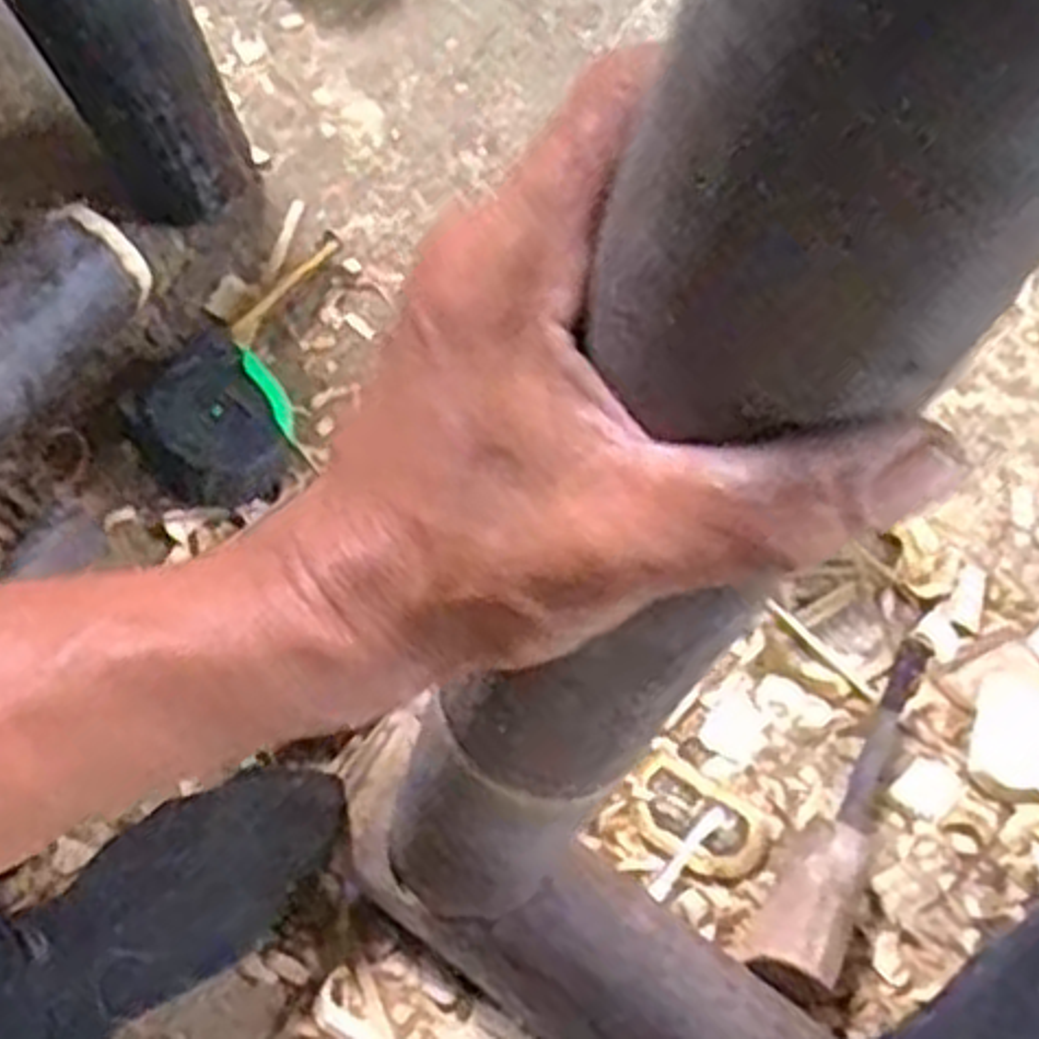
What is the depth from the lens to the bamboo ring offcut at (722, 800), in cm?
70.0
